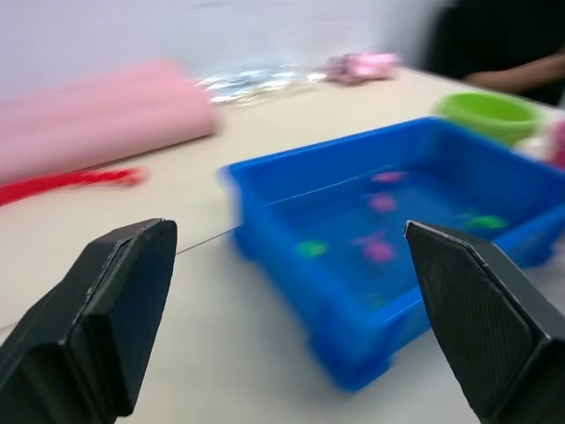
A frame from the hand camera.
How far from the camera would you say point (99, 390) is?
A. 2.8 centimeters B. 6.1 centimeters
B. 6.1 centimeters
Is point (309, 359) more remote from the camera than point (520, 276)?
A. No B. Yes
B. Yes
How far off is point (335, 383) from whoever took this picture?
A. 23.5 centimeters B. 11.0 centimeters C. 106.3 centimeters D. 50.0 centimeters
A. 23.5 centimeters
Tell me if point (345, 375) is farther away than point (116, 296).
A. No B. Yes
B. Yes
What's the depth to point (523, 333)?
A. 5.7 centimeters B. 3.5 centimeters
A. 5.7 centimeters
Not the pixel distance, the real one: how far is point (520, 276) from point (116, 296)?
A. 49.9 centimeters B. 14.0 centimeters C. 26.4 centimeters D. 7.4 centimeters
D. 7.4 centimeters
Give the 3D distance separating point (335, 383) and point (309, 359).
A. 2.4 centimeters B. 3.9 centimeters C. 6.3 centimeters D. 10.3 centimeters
A. 2.4 centimeters
